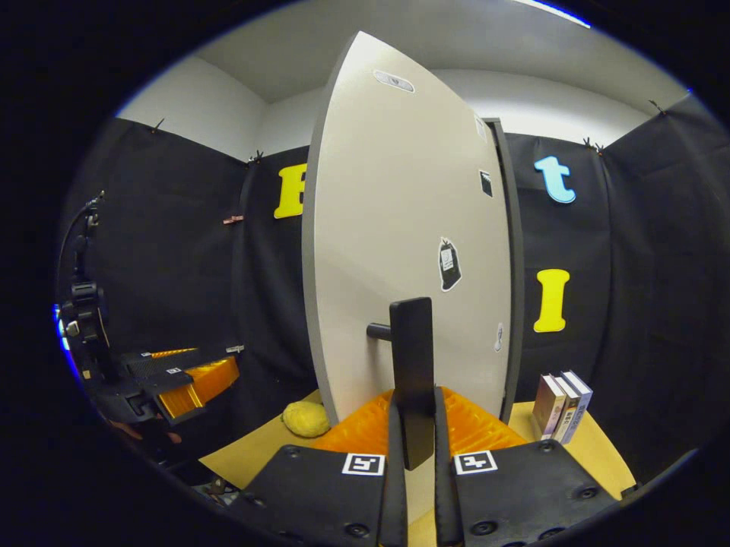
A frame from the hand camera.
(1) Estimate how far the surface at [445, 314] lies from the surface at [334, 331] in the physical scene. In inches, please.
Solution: Best guess: 4.6 in.
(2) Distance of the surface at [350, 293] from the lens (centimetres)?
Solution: 13.2 cm from the camera.
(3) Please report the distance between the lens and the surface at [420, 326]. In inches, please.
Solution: Somewhere near 4.9 in.
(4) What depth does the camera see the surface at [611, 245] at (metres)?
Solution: Estimated at 0.697 m.
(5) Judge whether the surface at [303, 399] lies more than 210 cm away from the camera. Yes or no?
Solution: No
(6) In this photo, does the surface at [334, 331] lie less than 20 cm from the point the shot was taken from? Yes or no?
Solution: Yes
